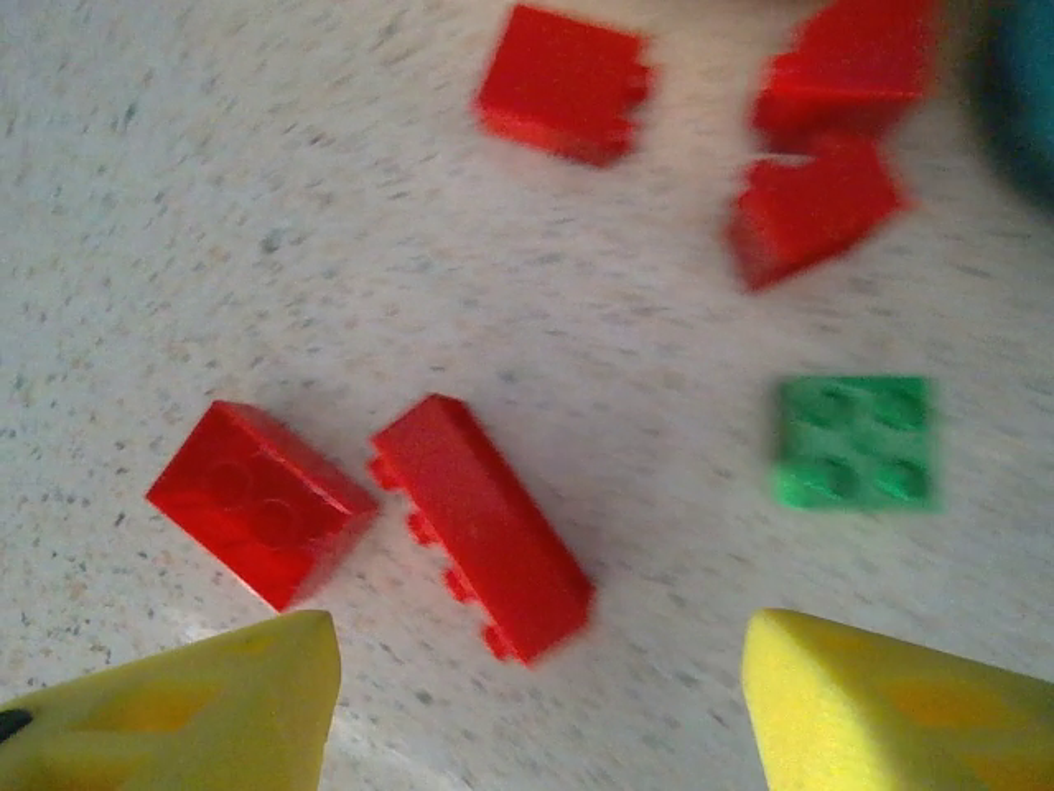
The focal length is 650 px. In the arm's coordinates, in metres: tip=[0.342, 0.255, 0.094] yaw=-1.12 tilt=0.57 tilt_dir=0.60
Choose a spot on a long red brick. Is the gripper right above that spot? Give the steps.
Long red brick: at (481, 528)
Where the gripper would land: (560, 581)
Error right in the image ≈ -0.018 m
Error up in the image ≈ 0.012 m
Image right, in the arm's axes = (cos(yaw), sin(yaw)) = (cos(-1.12), sin(-1.12)) = (0.436, -0.900)
Image up, in the arm's axes = (-sin(yaw), cos(yaw)) = (0.900, 0.436)
Move = error right × image right + error up × image up = -0.018 × (0.436, -0.900) + 0.012 × (0.900, 0.436) = (0.003, 0.021) m
Target = tip + move = (0.342, 0.255) + (0.003, 0.021) = (0.345, 0.276) m
Distance to move = √(0.003² + 0.021²) = 0.021 m
Lined up (within 0.02 m)? 0.021 ≥ 0.02, so no
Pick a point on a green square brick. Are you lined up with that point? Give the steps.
Green square brick: at (857, 439)
Where the gripper would land: (560, 581)
Error right in the image ≈ 0.068 m
Error up in the image ≈ 0.031 m
Image right, in the arm's axes = (cos(yaw), sin(yaw)) = (cos(-1.12), sin(-1.12)) = (0.436, -0.900)
Image up, in the arm's axes = (-sin(yaw), cos(yaw)) = (0.900, 0.436)
Move = error right × image right + error up × image up = 0.068 × (0.436, -0.900) + 0.031 × (0.900, 0.436) = (0.058, -0.048) m
Target = tip + move = (0.342, 0.255) + (0.058, -0.048) = (0.400, 0.207) m
Distance to move = √(0.058² + (-0.048)²) = 0.075 m
Lined up (within 0.02 m)? 0.075 ≥ 0.02, so no
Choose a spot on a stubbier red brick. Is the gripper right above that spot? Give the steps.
Stubbier red brick: at (261, 500)
Where the gripper would land: (560, 581)
Error right in the image ≈ -0.075 m
Error up in the image ≈ 0.019 m
Image right, in the arm's axes = (cos(yaw), sin(yaw)) = (cos(-1.12), sin(-1.12)) = (0.436, -0.900)
Image up, in the arm's axes = (-sin(yaw), cos(yaw)) = (0.900, 0.436)
Move = error right × image right + error up × image up = -0.075 × (0.436, -0.900) + 0.019 × (0.900, 0.436) = (-0.016, 0.076) m
Target = tip + move = (0.342, 0.255) + (-0.016, 0.076) = (0.326, 0.331) m
Distance to move = √((-0.016)² + 0.076²) = 0.078 m
Lined up (within 0.02 m)? 0.078 ≥ 0.02, so no
